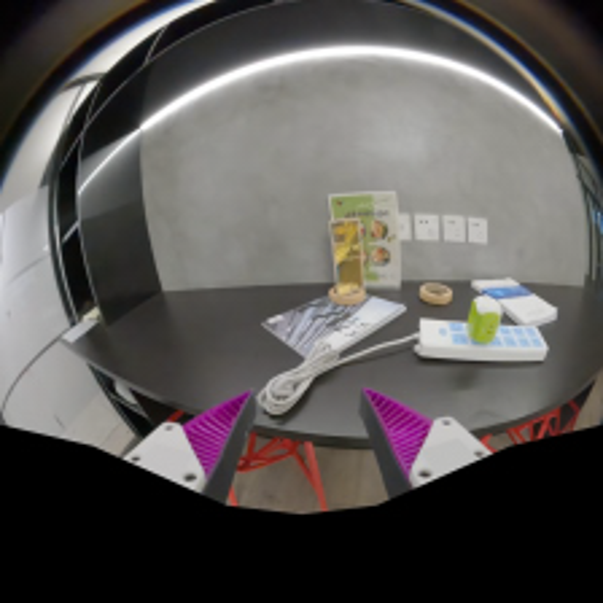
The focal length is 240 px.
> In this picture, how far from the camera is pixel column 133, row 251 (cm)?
89.6 cm
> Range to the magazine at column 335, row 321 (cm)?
55.8 cm
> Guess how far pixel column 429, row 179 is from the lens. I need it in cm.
60.4 cm
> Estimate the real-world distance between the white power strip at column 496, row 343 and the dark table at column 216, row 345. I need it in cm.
61.6 cm
